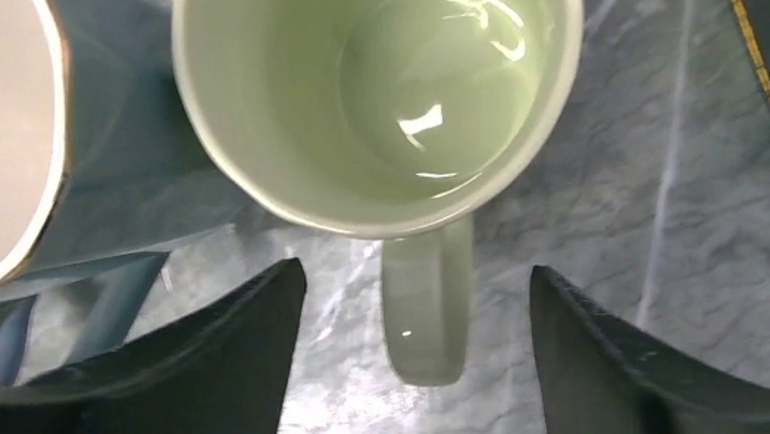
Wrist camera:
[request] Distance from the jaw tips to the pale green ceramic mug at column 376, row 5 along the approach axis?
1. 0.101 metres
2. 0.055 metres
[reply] 1. 0.101 metres
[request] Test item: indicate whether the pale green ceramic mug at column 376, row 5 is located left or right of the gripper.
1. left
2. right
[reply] 1. left
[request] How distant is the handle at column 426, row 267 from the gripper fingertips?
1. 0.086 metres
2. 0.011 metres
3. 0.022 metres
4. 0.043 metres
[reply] 3. 0.022 metres
